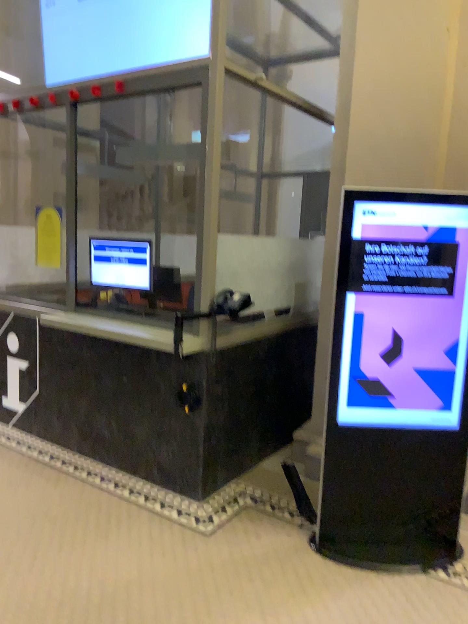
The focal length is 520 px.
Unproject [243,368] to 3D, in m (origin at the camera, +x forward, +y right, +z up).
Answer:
(3.30, 0.07, -0.40)

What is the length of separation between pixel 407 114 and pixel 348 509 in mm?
2202

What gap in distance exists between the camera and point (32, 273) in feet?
15.1

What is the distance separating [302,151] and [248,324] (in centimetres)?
158

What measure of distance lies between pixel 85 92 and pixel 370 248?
2.12m

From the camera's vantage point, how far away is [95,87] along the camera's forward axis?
3277 millimetres

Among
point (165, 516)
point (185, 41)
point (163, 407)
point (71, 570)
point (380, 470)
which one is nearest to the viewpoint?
point (71, 570)

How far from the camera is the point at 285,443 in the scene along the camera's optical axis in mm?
3869

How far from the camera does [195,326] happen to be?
9.45 feet

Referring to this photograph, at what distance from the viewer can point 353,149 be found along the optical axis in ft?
10.4

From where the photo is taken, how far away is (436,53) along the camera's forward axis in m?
2.88

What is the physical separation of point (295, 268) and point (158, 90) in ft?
5.31

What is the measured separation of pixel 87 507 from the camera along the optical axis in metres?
2.96

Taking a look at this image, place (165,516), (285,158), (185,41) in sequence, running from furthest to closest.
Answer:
(285,158), (185,41), (165,516)

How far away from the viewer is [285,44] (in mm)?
3768

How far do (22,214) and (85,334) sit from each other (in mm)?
1892

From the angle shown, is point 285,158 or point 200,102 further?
point 285,158

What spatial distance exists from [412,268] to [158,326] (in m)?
1.43

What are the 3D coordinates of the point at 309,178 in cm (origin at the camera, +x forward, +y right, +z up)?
(404, 60, 99)

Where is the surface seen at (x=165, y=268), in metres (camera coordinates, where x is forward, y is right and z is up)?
(4.77, -0.62, 0.34)

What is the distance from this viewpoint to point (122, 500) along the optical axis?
306 cm

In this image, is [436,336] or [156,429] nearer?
[436,336]

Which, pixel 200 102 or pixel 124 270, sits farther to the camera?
pixel 124 270
